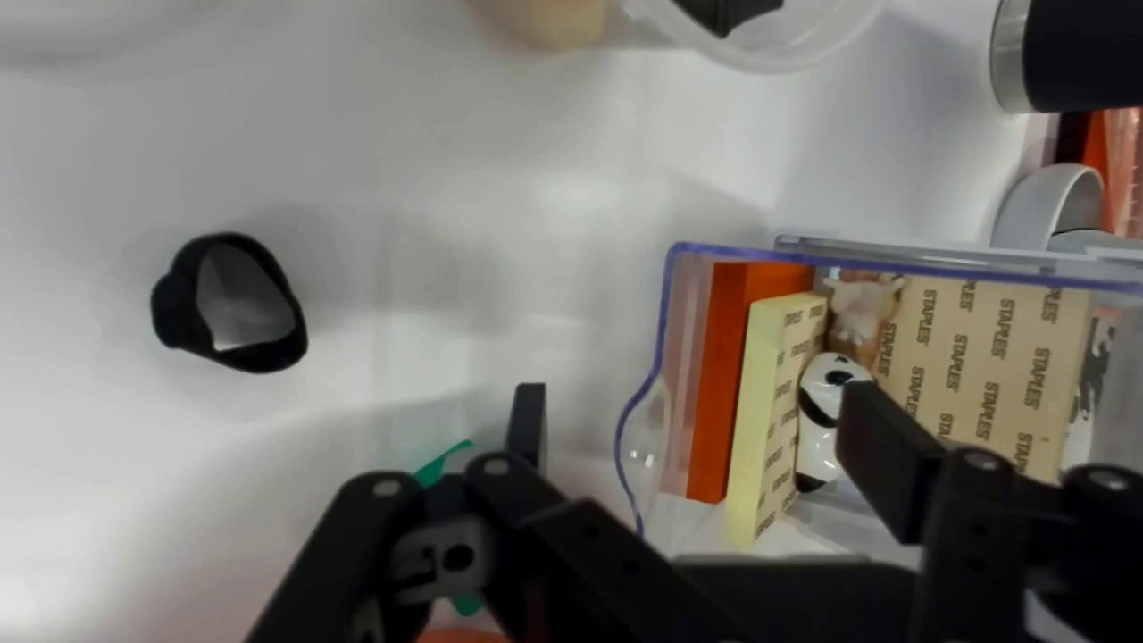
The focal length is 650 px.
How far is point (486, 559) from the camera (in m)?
0.117
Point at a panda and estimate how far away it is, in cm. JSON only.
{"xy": [815, 412], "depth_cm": 23.1}
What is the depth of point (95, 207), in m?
0.133
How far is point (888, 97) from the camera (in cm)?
28.1
